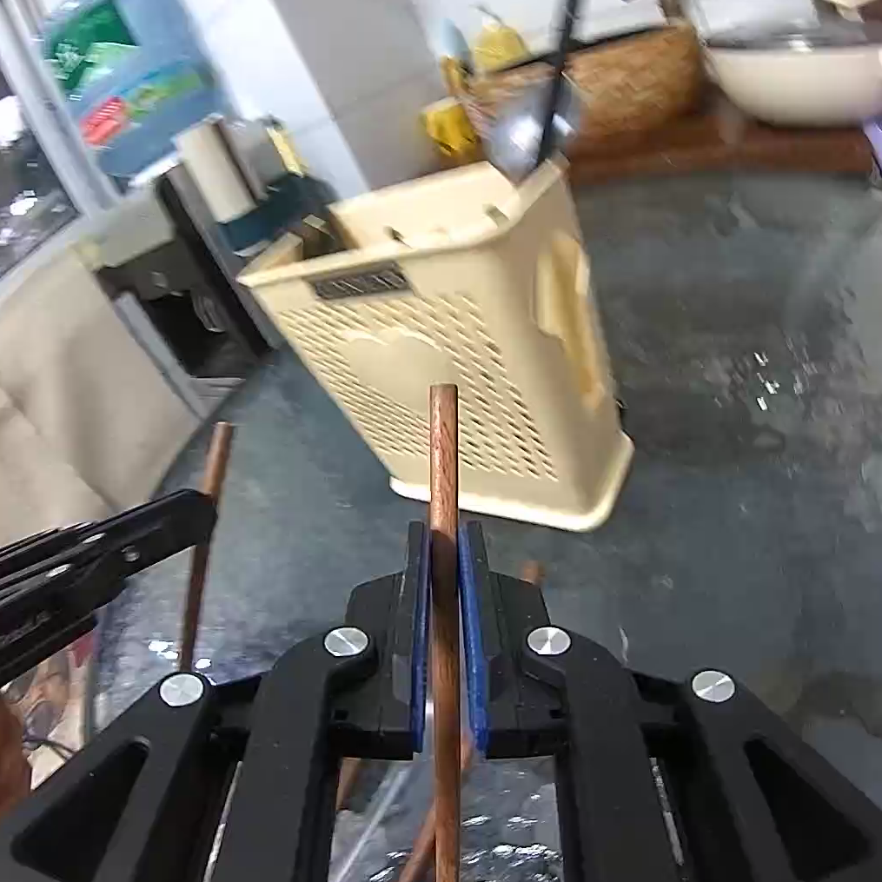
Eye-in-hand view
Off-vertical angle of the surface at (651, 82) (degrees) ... 13
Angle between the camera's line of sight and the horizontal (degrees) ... 38
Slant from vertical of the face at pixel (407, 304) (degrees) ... 2
